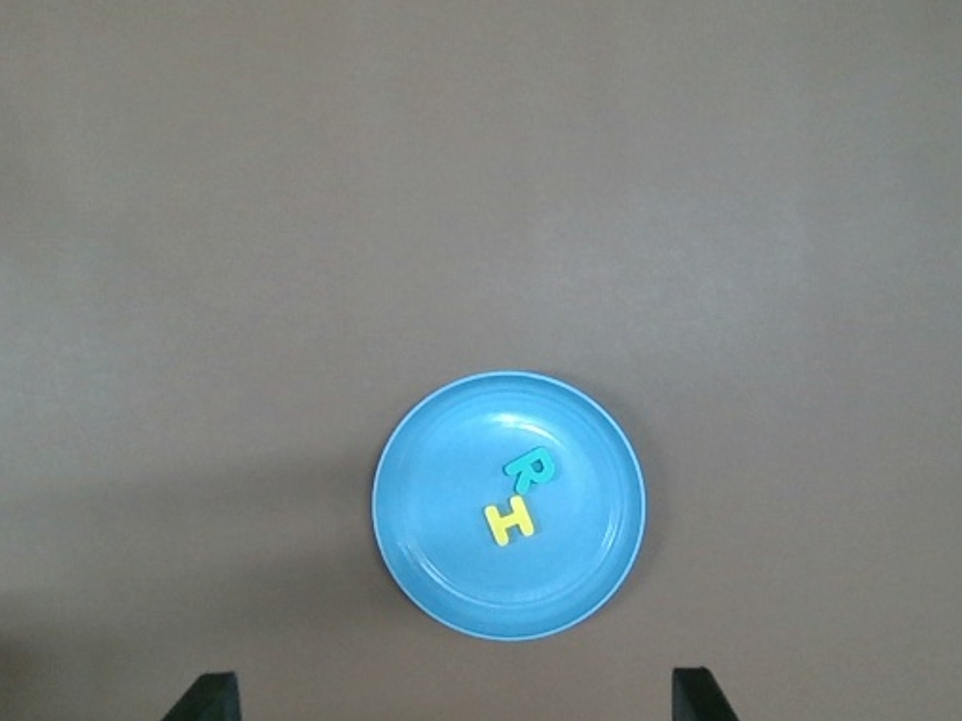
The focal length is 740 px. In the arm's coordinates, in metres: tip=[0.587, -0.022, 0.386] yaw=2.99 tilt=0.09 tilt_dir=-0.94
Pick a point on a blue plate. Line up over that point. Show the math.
Blue plate: pixel (509, 494)
Where the gripper would land: (519, 465)
Offset right in the picture ≈ -0.008 m
Offset up in the picture ≈ -0.022 m
Picture right, in the arm's axes = (cos(yaw), sin(yaw)) = (cos(2.99), sin(2.99)) = (-0.989, 0.151)
Picture up, in the arm's axes = (-sin(yaw), cos(yaw)) = (-0.151, -0.989)
Move = offset right · picture right + offset up · picture up = -0.008 · (-0.989, 0.151) + (-0.022) · (-0.151, -0.989) = (0.011, 0.021) m
New position = tip + move = (0.587, -0.022) + (0.011, 0.021) = (0.598, -0.001) m
Length of the move = √(0.011² + 0.021²) = 0.024 m
Lined up before moving (within 0.02 m)? 0.024 ≥ 0.02, so no
